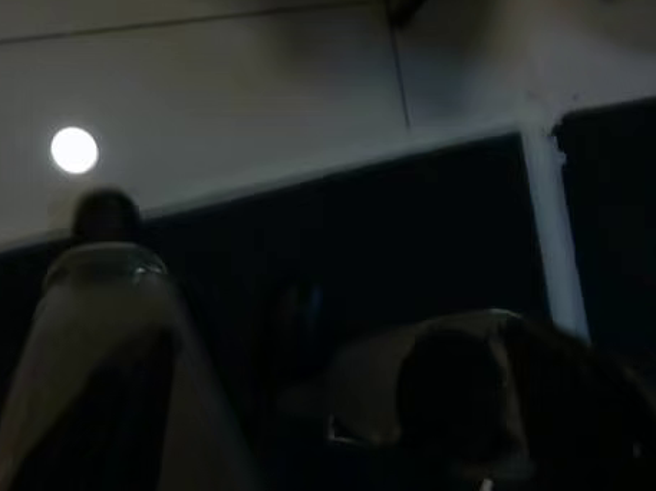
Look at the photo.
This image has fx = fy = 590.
Question: Depth of pixel (170, 152) from the viewer? I need it in centimetres. Format: JSON
Answer: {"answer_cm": 61.0}

Question: Guess how far pixel (625, 50) is from the lens. I need it in centimetres. Format: JSON
Answer: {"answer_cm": 87.5}

Question: Could you estimate how far pixel (416, 58) is from the camera? I need it in centimetres. Format: JSON
Answer: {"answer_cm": 72.7}

Question: Give me the range from the camera to pixel (9, 208). I need it in centimetres. Format: JSON
Answer: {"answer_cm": 55.1}

Question: If I'm looking through this camera, how far away is pixel (95, 154)? I need it in centimetres. Format: JSON
Answer: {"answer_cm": 58.2}

